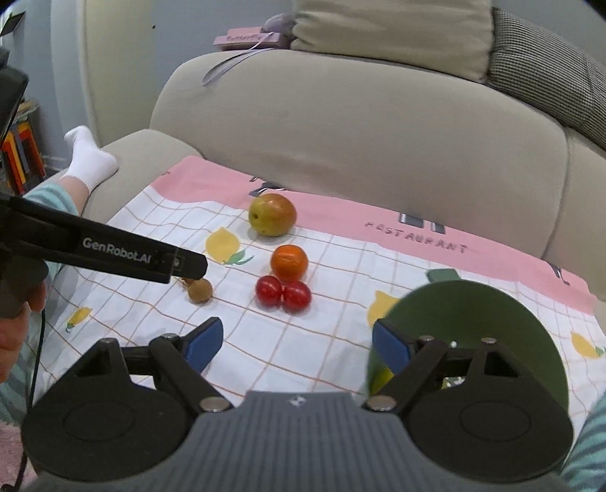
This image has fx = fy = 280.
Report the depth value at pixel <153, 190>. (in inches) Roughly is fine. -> 19
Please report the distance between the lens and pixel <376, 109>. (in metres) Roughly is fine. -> 0.45
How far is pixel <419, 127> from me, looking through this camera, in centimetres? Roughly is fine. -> 43
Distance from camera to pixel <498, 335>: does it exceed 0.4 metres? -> Nope
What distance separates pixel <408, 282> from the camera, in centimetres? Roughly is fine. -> 34
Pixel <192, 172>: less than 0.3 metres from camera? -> Nope
